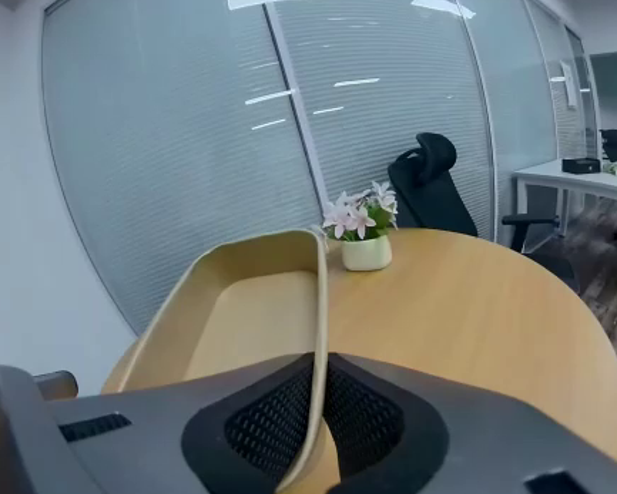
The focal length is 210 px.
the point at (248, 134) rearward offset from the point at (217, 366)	589 mm
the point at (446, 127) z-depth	839 mm
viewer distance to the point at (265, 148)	755 mm
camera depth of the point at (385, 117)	784 mm
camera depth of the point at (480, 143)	894 mm
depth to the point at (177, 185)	732 mm
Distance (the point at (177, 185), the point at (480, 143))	1474 mm
